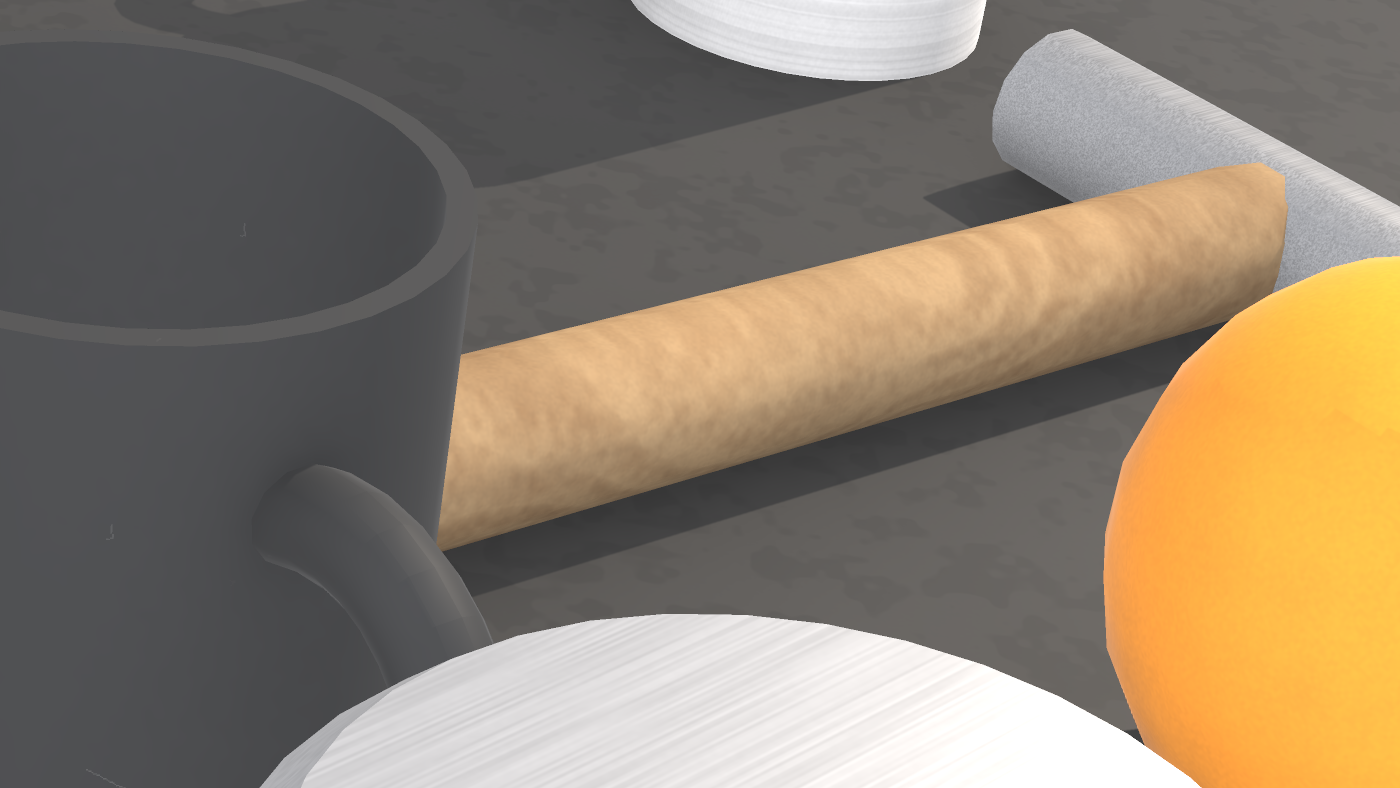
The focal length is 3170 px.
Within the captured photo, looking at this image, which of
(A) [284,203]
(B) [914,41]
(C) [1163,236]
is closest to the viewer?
(A) [284,203]

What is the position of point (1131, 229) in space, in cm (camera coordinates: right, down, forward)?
(6.8, -2.6, 49.7)

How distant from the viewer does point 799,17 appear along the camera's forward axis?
0.588m

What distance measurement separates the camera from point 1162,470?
0.372 meters

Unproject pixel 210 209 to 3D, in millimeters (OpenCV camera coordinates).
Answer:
(-51, -19, 331)

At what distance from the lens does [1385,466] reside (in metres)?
0.351

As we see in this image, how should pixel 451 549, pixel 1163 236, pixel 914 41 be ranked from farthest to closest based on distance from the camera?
pixel 914 41 → pixel 1163 236 → pixel 451 549

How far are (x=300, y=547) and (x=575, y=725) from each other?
73mm

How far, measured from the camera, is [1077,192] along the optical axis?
1.803ft

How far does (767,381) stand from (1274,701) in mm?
112

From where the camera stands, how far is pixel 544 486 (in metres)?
0.424

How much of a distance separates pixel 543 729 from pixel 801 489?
253 mm

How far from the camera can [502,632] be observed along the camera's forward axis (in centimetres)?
41.5

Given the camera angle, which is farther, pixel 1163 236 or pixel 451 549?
pixel 1163 236

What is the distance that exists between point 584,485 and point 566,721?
0.726 feet

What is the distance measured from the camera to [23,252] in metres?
0.330

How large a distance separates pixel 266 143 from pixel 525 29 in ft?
0.887

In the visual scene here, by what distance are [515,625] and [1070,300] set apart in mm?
114

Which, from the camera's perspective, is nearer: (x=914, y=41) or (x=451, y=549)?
(x=451, y=549)

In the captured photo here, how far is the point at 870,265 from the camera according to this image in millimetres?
469

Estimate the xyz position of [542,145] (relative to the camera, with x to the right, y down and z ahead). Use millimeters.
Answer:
(-27, -43, 549)

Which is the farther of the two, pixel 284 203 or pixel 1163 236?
pixel 1163 236

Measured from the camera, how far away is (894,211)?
0.547 metres
